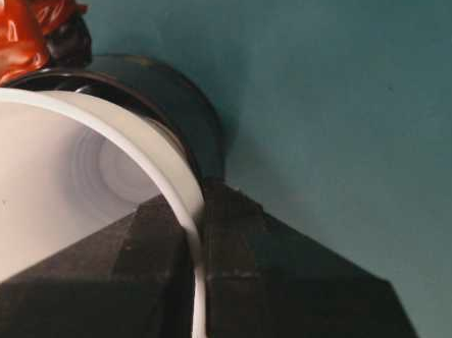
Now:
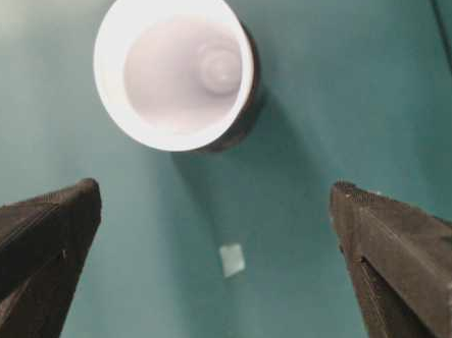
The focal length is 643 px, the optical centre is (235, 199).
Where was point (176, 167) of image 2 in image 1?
hidden
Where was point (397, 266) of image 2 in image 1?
on the gripper
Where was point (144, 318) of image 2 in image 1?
out of view
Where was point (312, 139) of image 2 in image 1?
[307, 193]
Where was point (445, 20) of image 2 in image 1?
out of view
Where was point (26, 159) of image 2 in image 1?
out of view
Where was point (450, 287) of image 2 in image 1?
on the gripper
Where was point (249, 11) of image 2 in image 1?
out of view
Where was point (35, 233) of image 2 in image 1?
on the gripper
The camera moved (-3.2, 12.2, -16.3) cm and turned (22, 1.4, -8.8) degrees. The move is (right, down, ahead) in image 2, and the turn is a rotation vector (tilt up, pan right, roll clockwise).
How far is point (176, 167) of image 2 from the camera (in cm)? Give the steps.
Same point in image 1: hidden, so can't triangulate
Estimated depth ~ 38.2 cm
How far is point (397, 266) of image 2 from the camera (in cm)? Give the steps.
Same point in image 1: it moves with the camera, so can't triangulate
Estimated depth ~ 8.6 cm
